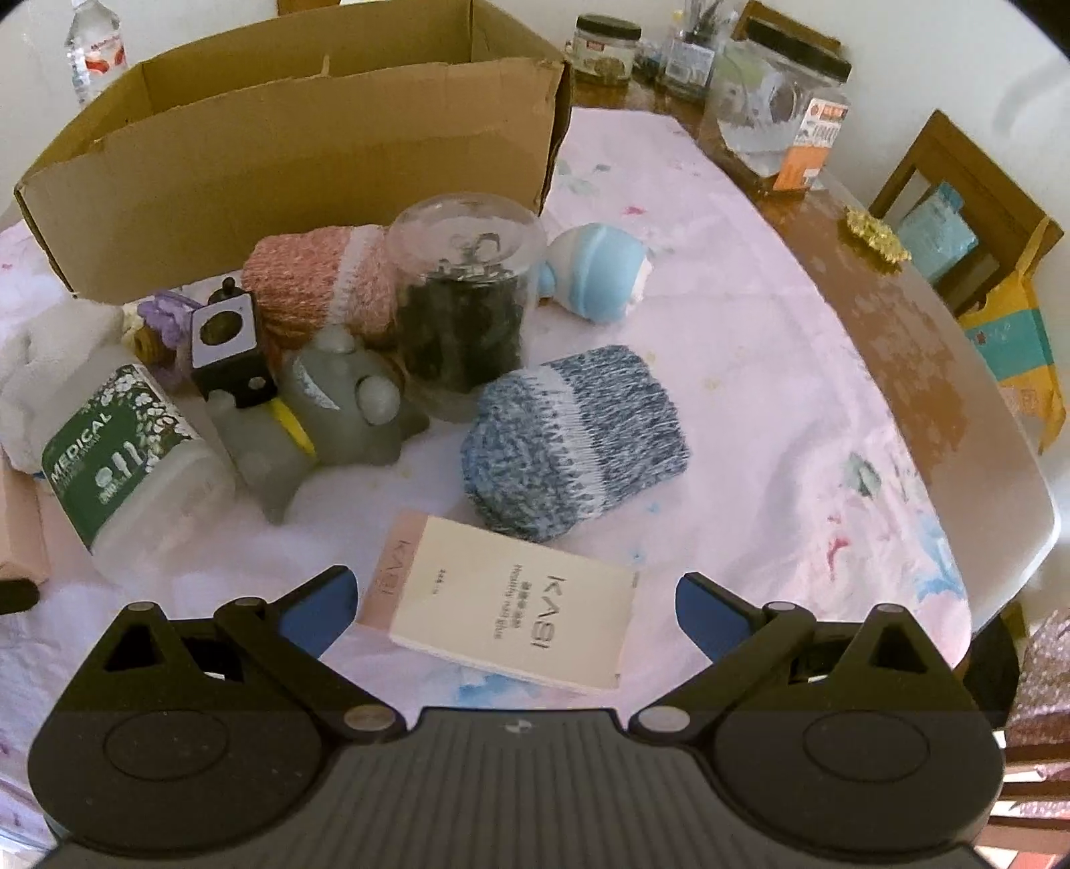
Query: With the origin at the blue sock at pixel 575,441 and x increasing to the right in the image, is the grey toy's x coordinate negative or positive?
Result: negative
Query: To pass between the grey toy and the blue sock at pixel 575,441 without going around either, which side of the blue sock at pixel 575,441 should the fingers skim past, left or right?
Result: left
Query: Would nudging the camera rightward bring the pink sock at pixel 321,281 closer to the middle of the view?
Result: no
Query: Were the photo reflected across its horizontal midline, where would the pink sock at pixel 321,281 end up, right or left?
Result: left
